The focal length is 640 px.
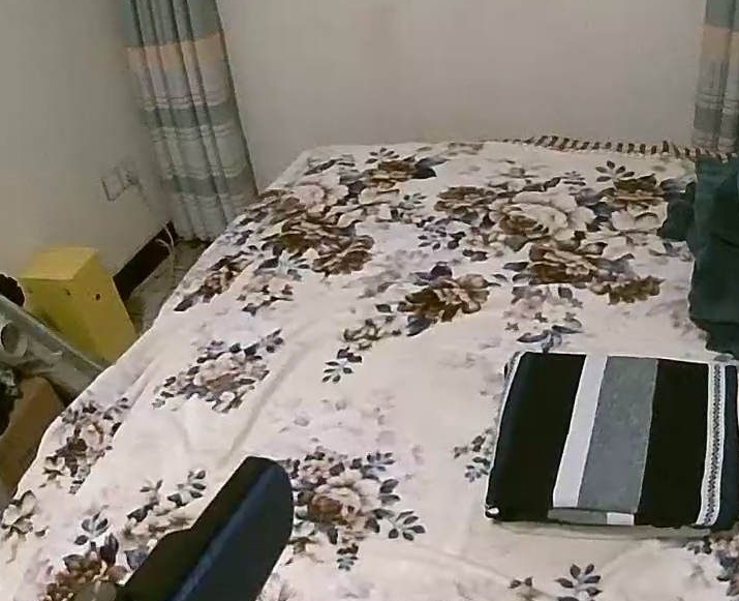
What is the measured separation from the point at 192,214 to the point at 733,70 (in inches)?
72.43

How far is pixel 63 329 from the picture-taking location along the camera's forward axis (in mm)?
1764

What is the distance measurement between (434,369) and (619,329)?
31.0 centimetres

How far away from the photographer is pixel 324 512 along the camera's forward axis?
2.702 ft

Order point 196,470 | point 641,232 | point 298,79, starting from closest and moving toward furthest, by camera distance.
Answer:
point 196,470 < point 641,232 < point 298,79

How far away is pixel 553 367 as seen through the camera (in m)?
0.79

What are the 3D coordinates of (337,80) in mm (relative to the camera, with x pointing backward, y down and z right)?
(-1875, -667, -123)

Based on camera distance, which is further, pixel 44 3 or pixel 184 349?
pixel 44 3

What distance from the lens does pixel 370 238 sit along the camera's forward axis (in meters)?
1.32

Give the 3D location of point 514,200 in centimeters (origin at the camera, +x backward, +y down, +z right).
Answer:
(-131.4, -21.5, 30.7)

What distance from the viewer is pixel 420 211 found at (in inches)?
53.40

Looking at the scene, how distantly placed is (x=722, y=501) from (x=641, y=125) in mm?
1254

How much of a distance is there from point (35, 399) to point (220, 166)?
999mm

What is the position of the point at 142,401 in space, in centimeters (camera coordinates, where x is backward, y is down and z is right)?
(-106.4, 17.6, -41.1)

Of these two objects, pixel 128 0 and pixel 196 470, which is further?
pixel 128 0

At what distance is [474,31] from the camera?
1.61 m

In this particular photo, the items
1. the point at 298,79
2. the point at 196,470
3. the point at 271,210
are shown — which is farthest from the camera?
the point at 298,79

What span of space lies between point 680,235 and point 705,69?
574 millimetres

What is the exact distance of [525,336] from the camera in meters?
1.01

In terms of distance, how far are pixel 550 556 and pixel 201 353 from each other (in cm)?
70.9

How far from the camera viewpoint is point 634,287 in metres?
1.03

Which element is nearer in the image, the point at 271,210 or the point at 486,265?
the point at 486,265

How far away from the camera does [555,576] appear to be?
682mm
